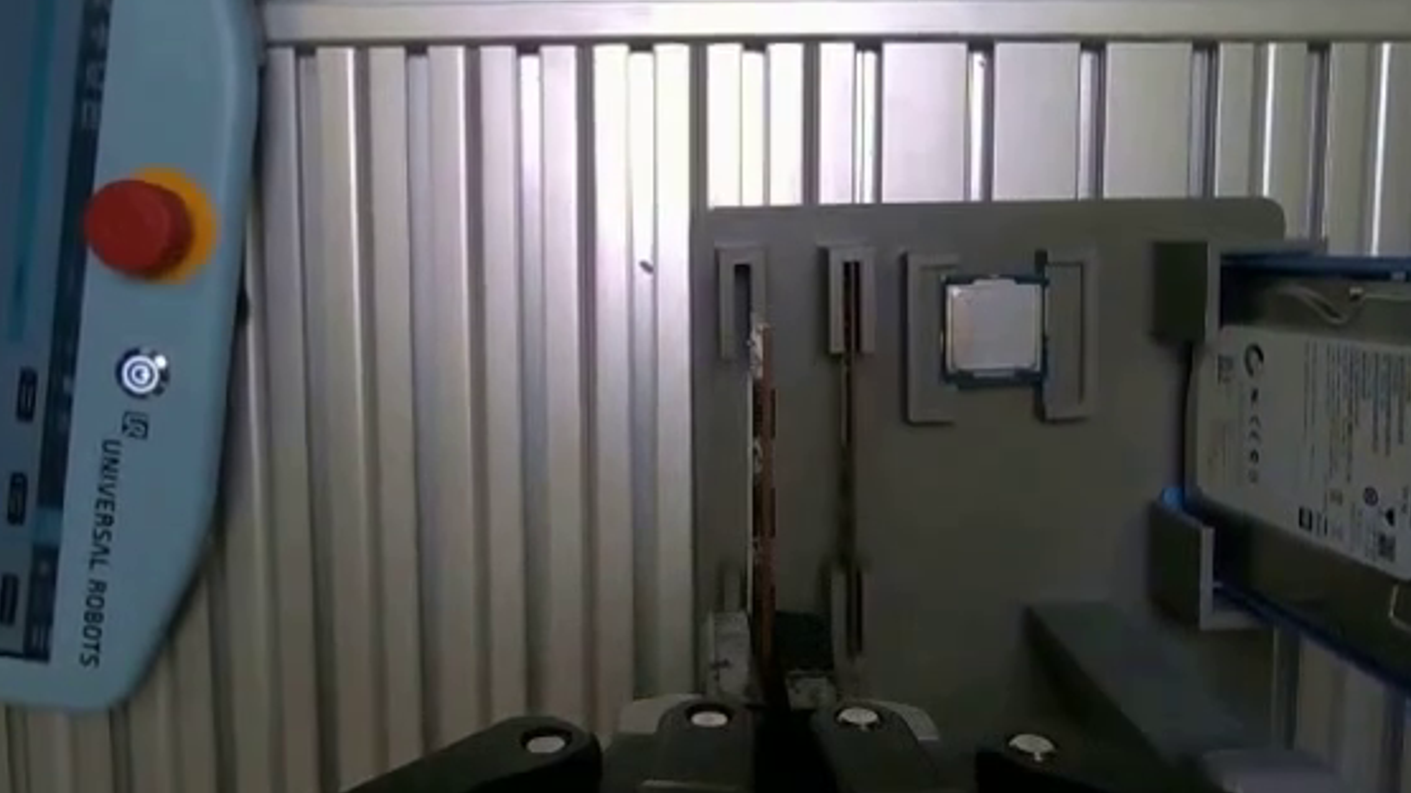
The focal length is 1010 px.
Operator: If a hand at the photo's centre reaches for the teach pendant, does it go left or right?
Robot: left
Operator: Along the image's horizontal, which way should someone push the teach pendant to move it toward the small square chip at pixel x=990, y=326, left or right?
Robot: right
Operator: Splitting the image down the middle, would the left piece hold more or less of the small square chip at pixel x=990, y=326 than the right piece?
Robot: less
